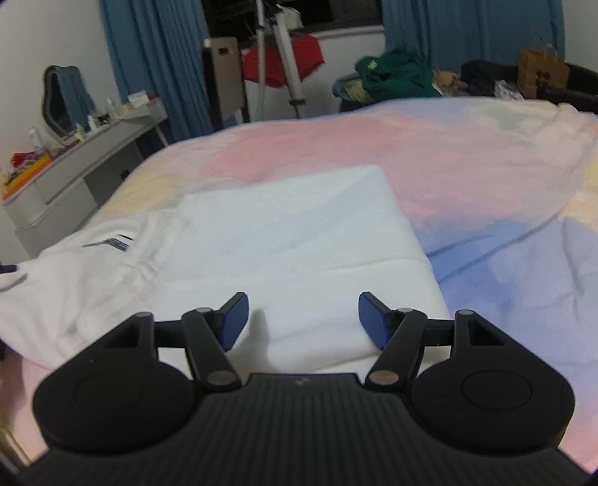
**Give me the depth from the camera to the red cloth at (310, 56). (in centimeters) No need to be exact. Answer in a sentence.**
From the viewpoint of this photo, the red cloth at (310, 56) is 119 cm away.

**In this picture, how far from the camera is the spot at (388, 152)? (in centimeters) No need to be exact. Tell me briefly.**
The depth of the spot at (388, 152) is 42 cm.

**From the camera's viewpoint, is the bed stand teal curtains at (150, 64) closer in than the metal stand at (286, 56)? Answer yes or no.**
No

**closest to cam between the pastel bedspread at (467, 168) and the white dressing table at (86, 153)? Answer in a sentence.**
From the camera's viewpoint, the closer of the pastel bedspread at (467, 168) and the white dressing table at (86, 153) is the pastel bedspread.

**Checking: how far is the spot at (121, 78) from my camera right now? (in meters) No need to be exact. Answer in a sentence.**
The distance between the lens and the spot at (121, 78) is 1.54 m.

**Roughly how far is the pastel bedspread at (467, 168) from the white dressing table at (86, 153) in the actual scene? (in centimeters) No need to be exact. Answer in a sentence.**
The real-world distance between the pastel bedspread at (467, 168) and the white dressing table at (86, 153) is approximately 155 cm.

